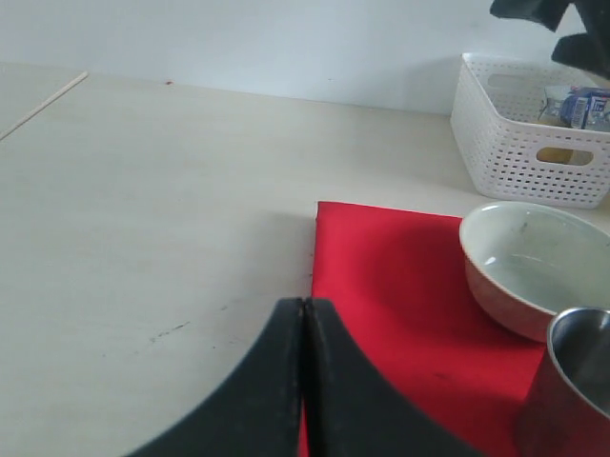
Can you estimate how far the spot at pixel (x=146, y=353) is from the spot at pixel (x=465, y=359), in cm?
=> The distance is about 20.6 cm.
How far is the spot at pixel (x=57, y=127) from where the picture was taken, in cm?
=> The spot at pixel (x=57, y=127) sits about 54.5 cm away.
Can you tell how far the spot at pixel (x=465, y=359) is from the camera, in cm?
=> Estimated at 30.7 cm.
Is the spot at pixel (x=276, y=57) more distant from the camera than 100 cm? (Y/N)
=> N.
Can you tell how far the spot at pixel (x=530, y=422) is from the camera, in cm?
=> About 25.3 cm.
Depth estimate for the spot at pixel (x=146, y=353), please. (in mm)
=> The spot at pixel (x=146, y=353) sits about 303 mm away.
